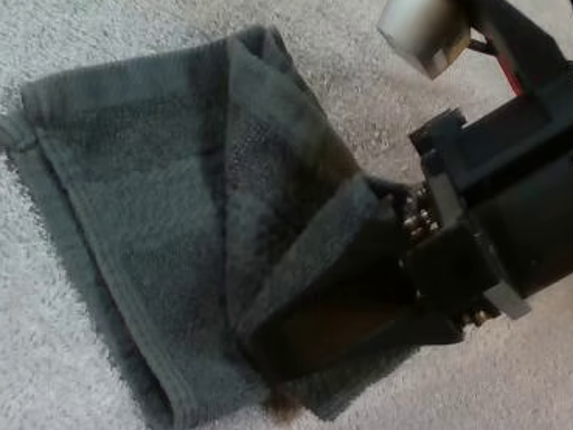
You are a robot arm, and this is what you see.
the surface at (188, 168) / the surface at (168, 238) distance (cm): 3
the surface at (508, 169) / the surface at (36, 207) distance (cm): 16
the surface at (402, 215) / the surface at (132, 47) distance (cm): 15
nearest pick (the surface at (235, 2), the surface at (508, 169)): surface at (508, 169)
